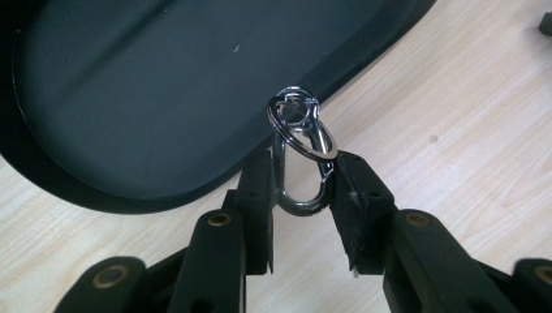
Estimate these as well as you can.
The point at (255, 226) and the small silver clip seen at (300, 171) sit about 0.12 meters from each other.
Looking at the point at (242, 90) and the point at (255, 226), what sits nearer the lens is the point at (255, 226).
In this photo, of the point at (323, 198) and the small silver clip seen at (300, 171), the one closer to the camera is the point at (323, 198).
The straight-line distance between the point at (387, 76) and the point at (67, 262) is 0.25 meters.
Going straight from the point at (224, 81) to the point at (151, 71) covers 0.05 meters.
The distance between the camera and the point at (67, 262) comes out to 0.18 meters.
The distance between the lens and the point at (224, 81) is 0.18 meters.
